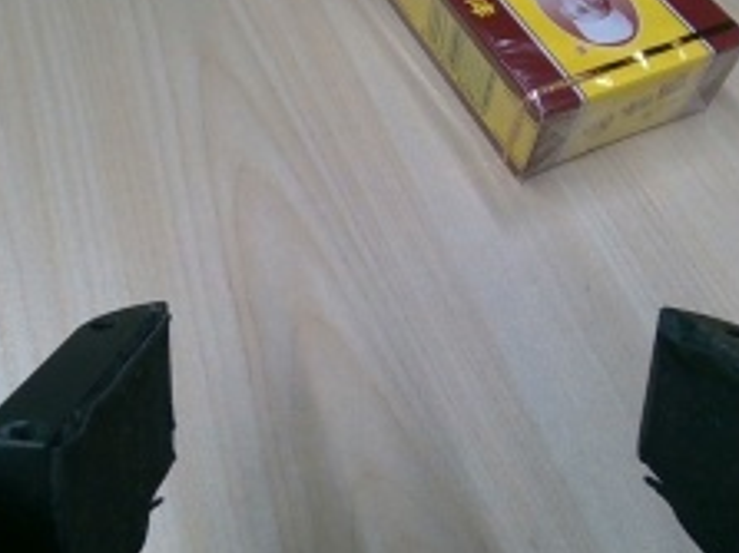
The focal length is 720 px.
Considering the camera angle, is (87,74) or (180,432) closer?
(180,432)

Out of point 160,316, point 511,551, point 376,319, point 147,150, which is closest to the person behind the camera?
point 160,316

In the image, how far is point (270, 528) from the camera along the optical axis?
0.445ft

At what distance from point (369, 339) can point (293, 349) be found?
1.7 cm

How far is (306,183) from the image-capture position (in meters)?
0.18

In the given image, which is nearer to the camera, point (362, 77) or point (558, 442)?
point (558, 442)

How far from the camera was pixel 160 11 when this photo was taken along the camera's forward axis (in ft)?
0.67

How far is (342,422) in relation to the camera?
0.15 m

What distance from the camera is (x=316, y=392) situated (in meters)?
0.15

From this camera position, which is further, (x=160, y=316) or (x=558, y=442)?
(x=558, y=442)

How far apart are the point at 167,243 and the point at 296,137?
4.3 cm

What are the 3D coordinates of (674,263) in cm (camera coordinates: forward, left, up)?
(16.9, -7.0, 0.3)

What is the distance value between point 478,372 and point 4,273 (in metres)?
0.11

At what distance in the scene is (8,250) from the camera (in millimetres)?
164

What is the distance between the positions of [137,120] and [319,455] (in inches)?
3.92

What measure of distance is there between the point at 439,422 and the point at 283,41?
0.377 feet

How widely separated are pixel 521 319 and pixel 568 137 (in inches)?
1.80

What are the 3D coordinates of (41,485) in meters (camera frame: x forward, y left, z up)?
(0.063, 0.029, -0.019)

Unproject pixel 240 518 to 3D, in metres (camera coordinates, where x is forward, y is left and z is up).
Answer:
(0.136, 0.025, -0.047)

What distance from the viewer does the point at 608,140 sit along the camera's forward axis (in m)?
0.18

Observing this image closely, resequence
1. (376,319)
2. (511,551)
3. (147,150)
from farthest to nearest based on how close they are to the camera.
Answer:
(147,150), (376,319), (511,551)

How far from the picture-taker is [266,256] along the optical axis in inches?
6.51

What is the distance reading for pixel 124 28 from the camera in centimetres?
20.1
